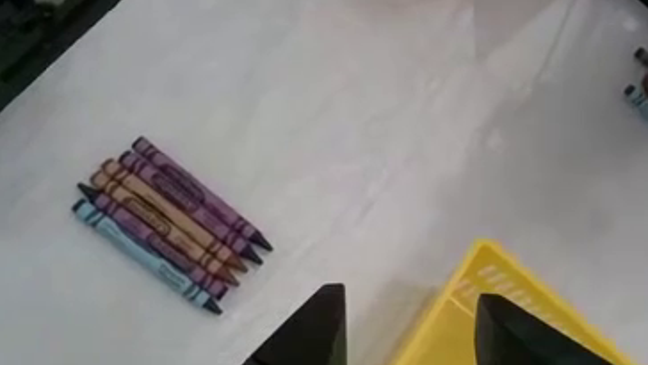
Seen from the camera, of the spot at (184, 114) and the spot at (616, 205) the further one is the spot at (616, 205).
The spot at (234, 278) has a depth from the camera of 307 mm.
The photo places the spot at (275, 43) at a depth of 372 mm.
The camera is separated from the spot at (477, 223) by 372 mm.
